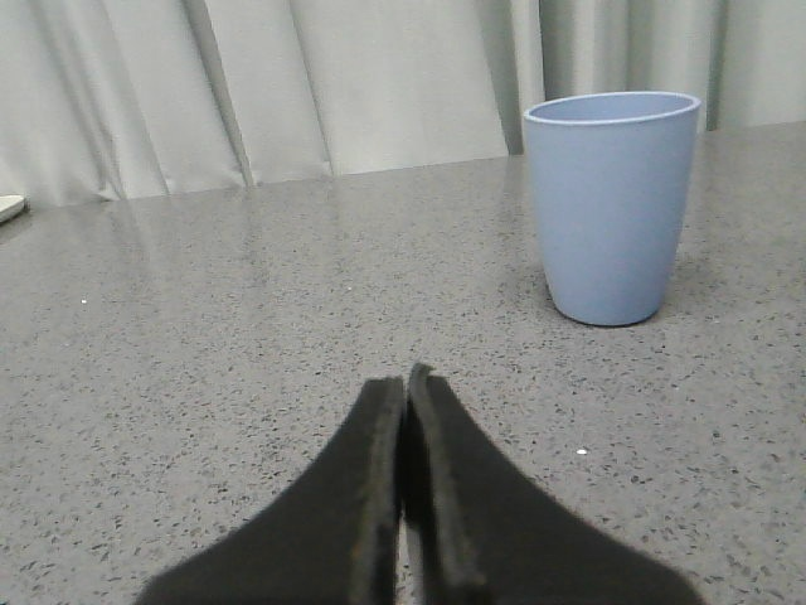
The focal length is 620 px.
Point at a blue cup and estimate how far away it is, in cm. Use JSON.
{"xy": [611, 208], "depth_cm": 27.5}
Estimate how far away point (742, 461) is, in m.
0.216
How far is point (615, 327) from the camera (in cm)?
31.1
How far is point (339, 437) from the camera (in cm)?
9.3
